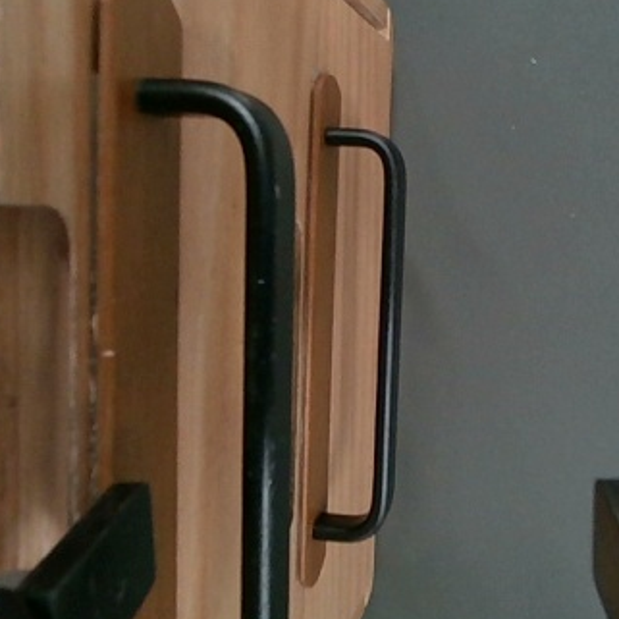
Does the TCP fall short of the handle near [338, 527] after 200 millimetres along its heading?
no
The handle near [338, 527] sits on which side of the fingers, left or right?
left
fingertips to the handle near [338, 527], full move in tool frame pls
left by 22 millimetres; down by 86 millimetres; forward by 143 millimetres
